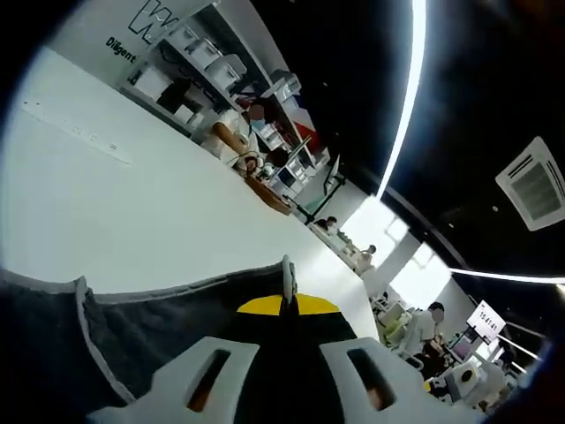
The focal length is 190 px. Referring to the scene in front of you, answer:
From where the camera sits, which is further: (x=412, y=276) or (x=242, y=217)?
(x=412, y=276)

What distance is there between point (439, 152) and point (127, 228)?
10.852ft

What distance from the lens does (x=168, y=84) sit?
137.4 cm

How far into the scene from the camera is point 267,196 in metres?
1.07

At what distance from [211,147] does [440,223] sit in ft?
16.56

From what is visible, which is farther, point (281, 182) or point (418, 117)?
point (281, 182)

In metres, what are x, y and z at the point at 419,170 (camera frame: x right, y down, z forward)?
(2.553, -0.783, 2.824)

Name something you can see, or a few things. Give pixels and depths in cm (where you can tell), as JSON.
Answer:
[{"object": "white table", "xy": [133, 203], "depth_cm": 16.8}, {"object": "towel", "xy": [133, 341]}]

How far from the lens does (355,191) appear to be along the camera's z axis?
18.560 ft

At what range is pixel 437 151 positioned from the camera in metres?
2.08

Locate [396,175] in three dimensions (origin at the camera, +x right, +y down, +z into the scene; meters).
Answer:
(2.529, -0.816, 3.658)

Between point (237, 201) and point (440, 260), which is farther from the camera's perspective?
point (440, 260)

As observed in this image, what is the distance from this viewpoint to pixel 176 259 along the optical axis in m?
0.17

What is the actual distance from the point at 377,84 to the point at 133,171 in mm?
2760

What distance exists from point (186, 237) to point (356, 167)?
5063 millimetres

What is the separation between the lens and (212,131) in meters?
1.24

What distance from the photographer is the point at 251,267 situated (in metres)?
0.29

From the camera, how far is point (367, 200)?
18.066ft
